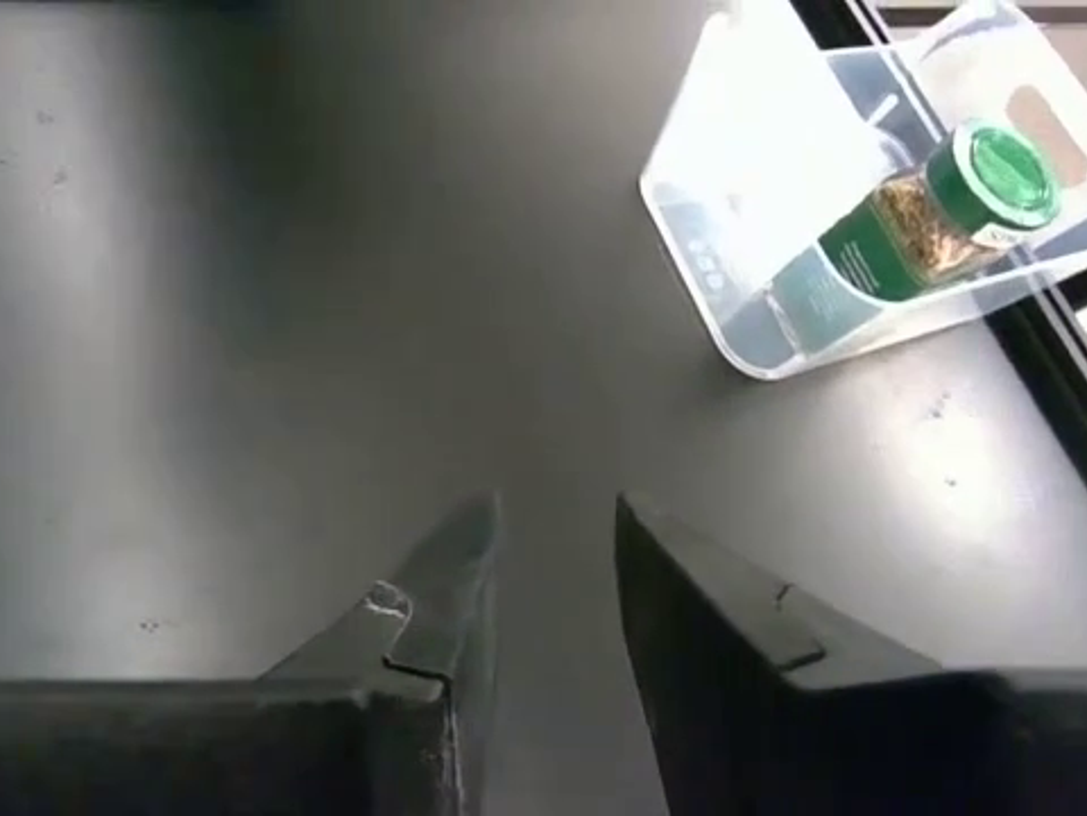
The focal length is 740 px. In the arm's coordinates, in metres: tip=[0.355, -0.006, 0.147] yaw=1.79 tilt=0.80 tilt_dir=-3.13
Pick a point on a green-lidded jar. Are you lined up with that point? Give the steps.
Green-lidded jar: at (927, 209)
Going straight down, the gripper lands at: (436, 646)
Gap right in the picture ~ 0.160 m
Gap up in the picture ~ 0.144 m
Picture right, in the arm's axes = (cos(yaw), sin(yaw)) = (cos(1.79), sin(1.79)) = (-0.217, 0.976)
Picture up, in the arm's axes = (-sin(yaw), cos(yaw)) = (-0.976, -0.217)
Move = gap right * picture right + gap up * picture up = 0.160 * (-0.217, 0.976) + 0.144 * (-0.976, -0.217) = (-0.175, 0.125) m
New position = tip + move = (0.355, -0.006) + (-0.175, 0.125) = (0.180, 0.119) m
Distance to move = sqrt((-0.175)**2 + 0.125**2) = 0.215 m
Lined up (within 0.02 m)? 0.215 >= 0.02, so no
